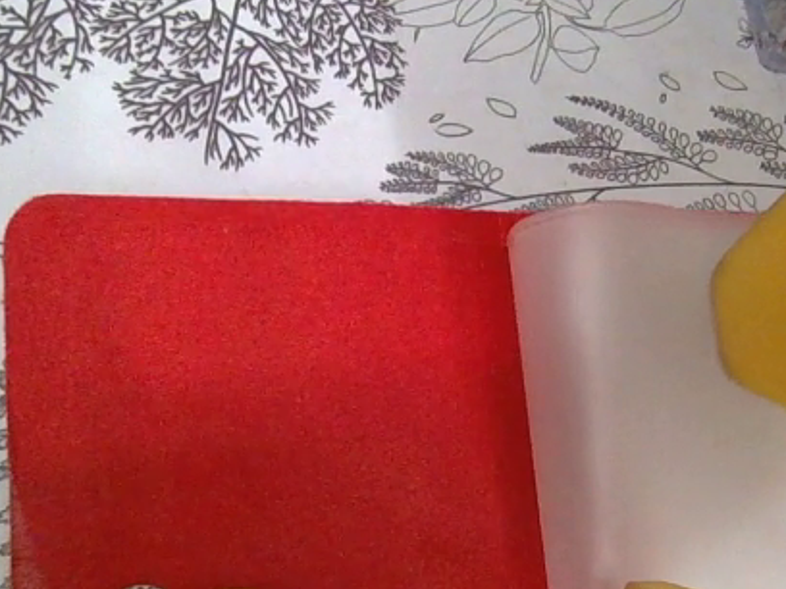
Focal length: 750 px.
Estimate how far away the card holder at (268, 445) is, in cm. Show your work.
Real size ≈ 7.0 cm
Edges: (12, 510), (534, 497)
Apparent size = sqrt((534 - 12)^2 + (510 - 497)^2) = 522 px
Depth = focal length * real size / apparent size = 750 * 7.0 / 522 = 10.1 cm
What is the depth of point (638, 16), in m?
0.142
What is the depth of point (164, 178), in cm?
11.2
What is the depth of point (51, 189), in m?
0.108
